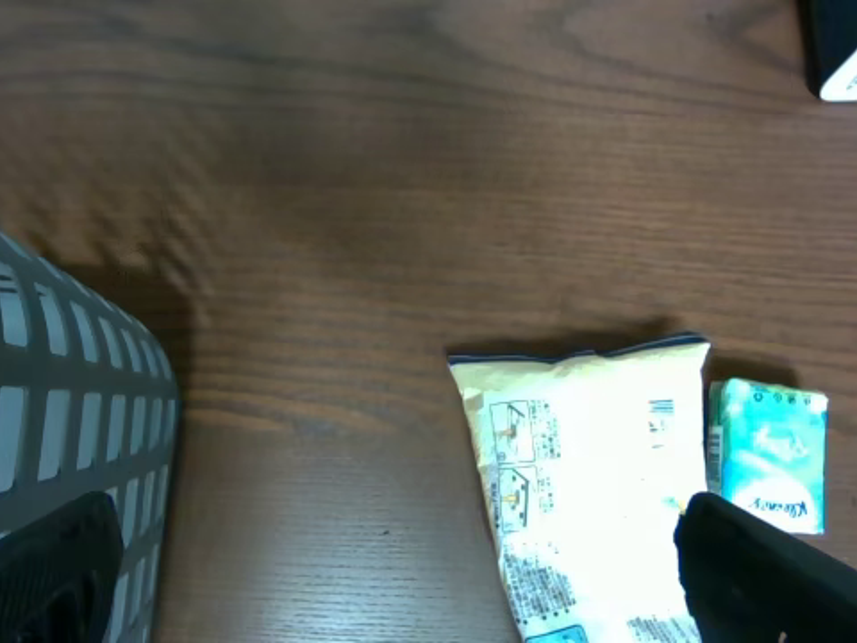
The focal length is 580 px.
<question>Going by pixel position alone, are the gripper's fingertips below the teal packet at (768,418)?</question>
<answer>Yes</answer>
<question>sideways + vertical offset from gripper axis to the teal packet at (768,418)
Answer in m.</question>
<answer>Right 0.194 m, down 0.103 m</answer>
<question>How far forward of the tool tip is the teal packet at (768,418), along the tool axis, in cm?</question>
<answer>17.4 cm</answer>
